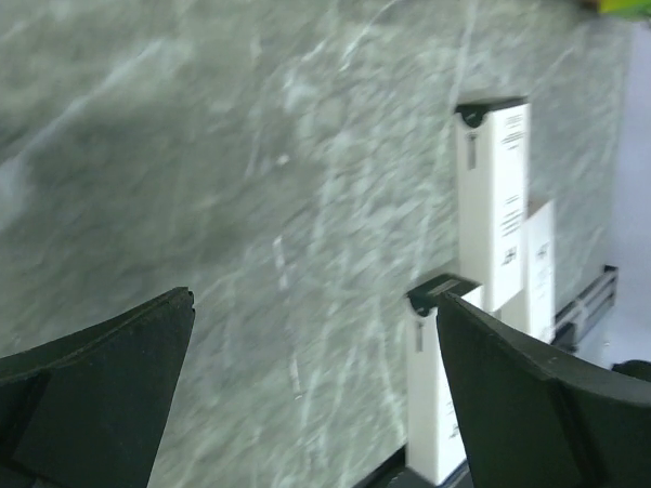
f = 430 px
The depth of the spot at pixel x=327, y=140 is 9.7 inches.
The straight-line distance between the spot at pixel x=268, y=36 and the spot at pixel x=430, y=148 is 5.9 inches.
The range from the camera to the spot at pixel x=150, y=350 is 4.5 inches.
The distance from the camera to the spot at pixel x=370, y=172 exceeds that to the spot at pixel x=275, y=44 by 2.4 inches.
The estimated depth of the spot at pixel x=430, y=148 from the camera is 12.3 inches.
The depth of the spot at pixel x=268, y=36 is 8.3 inches.
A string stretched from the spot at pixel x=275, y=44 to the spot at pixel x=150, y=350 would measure 6.5 inches.
